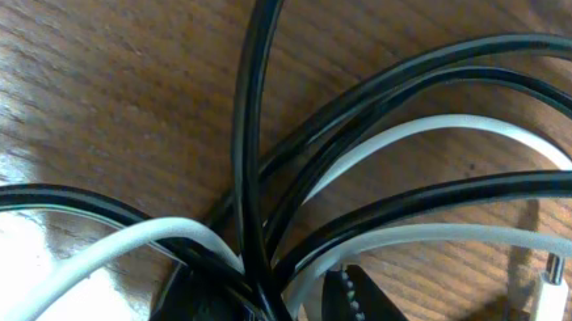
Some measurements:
Which is nearer in depth, the spot at <28, 32> or the spot at <526, 64>? Use a full sentence.
Between the spot at <526, 64> and the spot at <28, 32>, the nearer to the camera turns out to be the spot at <28, 32>.

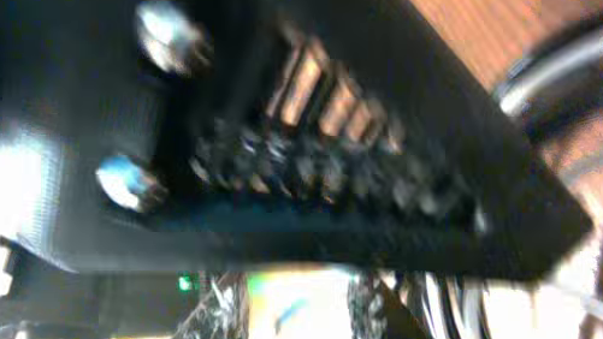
Which is nearer in depth, the spot at <561, 87> or the spot at <413, 309>? Use a full sentence.
Between the spot at <413, 309> and the spot at <561, 87>, the nearer to the camera turns out to be the spot at <561, 87>.

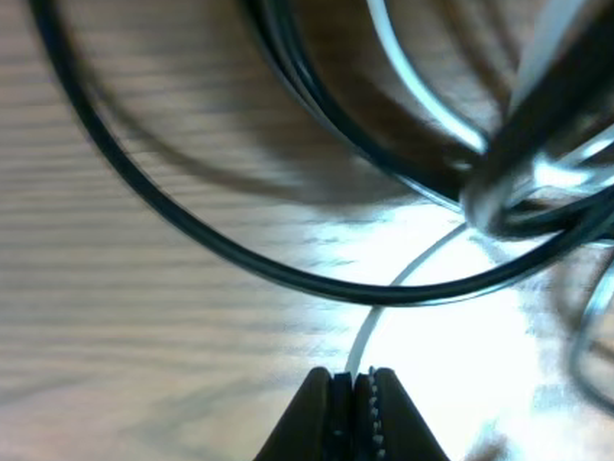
Which is nearer in depth, the spot at <472, 366> or the spot at <526, 22>? Use a full sentence.
Between the spot at <526, 22> and the spot at <472, 366>, the nearer to the camera turns out to be the spot at <526, 22>.

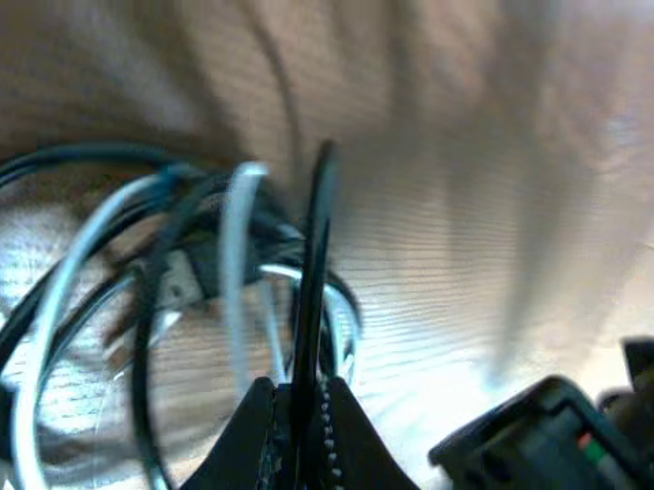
Which is nearer in depth, the spot at <465, 452> or the spot at <224, 272>? Use a full sentence.
Between the spot at <224, 272> and the spot at <465, 452>, the nearer to the camera turns out to be the spot at <465, 452>.

